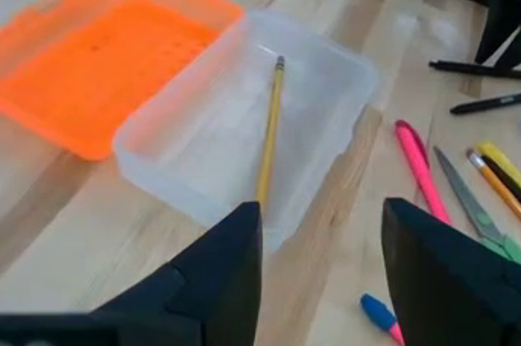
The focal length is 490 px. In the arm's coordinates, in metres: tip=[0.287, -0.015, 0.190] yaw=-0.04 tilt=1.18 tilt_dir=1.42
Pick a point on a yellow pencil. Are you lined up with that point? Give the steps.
Yellow pencil: at (281, 62)
Going straight down, the gripper lands: below the picture
Error right in the picture ≈ 0.031 m
Error up in the picture ≈ 0.318 m
Picture right, in the arm's axes = (cos(yaw), sin(yaw)) = (cos(-0.04), sin(-0.04)) = (0.999, -0.040)
Picture up, in the arm's axes = (-sin(yaw), cos(yaw)) = (0.040, 0.999)
Move = error right * picture right + error up * picture up = 0.031 * (0.999, -0.040) + 0.318 * (0.040, 0.999) = (0.044, 0.316) m
Target = tip + move = (0.287, -0.015) + (0.044, 0.316) = (0.331, 0.301) m
Length of the move = sqrt(0.044^2 + 0.316^2) = 0.319 m
Lined up (within 0.02 m)? 0.319 >= 0.02, so no
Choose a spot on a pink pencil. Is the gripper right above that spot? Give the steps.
Pink pencil: at (412, 147)
Going straight down, the gripper lands: below the picture
Error right in the picture ≈ 0.146 m
Error up in the picture ≈ 0.234 m
Picture right, in the arm's axes = (cos(yaw), sin(yaw)) = (cos(-0.04), sin(-0.04)) = (0.999, -0.040)
Picture up, in the arm's axes = (-sin(yaw), cos(yaw)) = (0.040, 0.999)
Move = error right * picture right + error up * picture up = 0.146 * (0.999, -0.040) + 0.234 * (0.040, 0.999) = (0.155, 0.228) m
Target = tip + move = (0.287, -0.015) + (0.155, 0.228) = (0.442, 0.213) m
Length of the move = sqrt(0.155^2 + 0.228^2) = 0.276 m
Lined up (within 0.02 m)? 0.276 >= 0.02, so no
